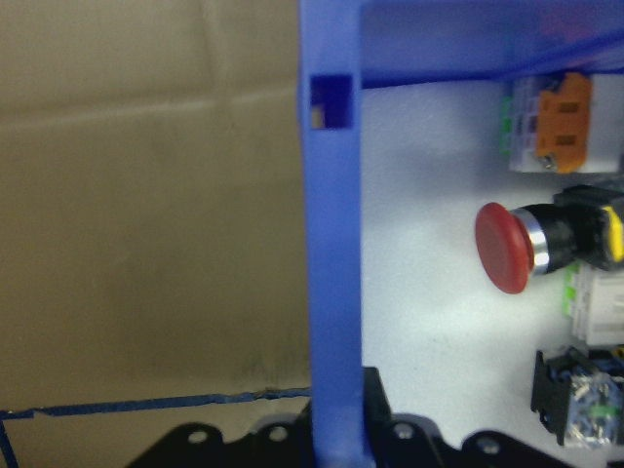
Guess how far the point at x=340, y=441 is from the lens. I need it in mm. The camera is 106 millimetres from the point at x=340, y=441.
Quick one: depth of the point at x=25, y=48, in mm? About 288 millimetres.
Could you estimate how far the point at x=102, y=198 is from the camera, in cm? It's roughly 31.2 centimetres from the lens.
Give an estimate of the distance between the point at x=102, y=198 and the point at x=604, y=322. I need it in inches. Just about 12.2 inches.
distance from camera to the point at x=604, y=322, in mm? Approximately 215 millimetres.
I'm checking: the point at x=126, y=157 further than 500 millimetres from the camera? Nope.
